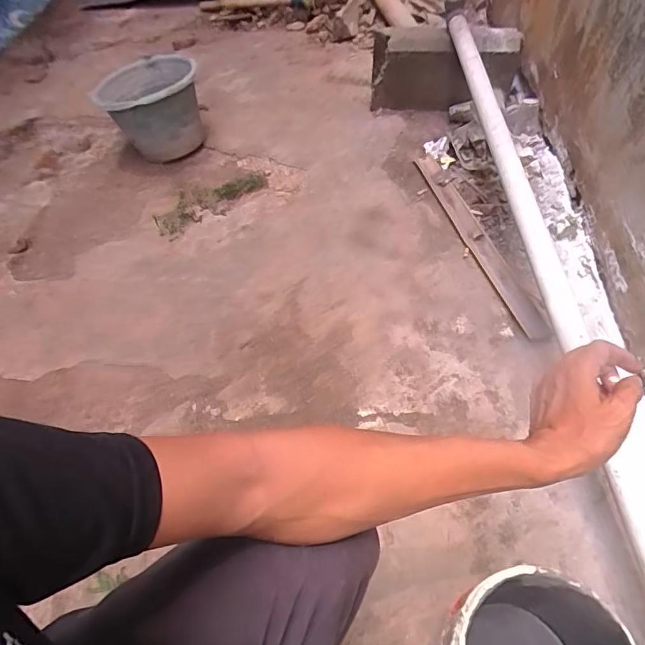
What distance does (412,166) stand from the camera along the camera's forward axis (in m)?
1.237

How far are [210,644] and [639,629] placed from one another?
565 millimetres

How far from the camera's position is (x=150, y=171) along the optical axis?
1.252m

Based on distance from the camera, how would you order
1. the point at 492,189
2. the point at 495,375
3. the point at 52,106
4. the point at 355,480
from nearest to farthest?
the point at 355,480
the point at 495,375
the point at 492,189
the point at 52,106

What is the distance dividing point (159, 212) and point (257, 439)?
3.028ft

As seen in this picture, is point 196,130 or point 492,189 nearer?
point 492,189

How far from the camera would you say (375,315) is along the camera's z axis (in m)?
0.950

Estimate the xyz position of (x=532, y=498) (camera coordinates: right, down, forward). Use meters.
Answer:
(0.316, 0.264, 0.717)

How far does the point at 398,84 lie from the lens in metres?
1.326

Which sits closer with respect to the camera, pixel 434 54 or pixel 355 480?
pixel 355 480

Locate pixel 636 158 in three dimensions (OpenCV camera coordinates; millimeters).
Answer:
(537, -281, 815)

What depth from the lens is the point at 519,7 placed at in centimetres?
139.1

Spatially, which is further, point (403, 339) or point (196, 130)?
point (196, 130)

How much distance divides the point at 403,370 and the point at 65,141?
1151mm

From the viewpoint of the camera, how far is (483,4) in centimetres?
156.9

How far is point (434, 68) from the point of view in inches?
49.43

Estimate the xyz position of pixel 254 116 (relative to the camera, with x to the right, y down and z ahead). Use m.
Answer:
(-0.199, -0.602, 1.395)

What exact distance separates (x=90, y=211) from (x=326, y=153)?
2.009 ft

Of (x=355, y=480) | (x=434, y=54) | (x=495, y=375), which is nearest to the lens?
(x=355, y=480)

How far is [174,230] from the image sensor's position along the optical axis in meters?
1.114

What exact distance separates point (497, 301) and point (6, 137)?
1.407 metres

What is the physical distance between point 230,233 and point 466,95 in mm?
752

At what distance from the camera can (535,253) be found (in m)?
0.840
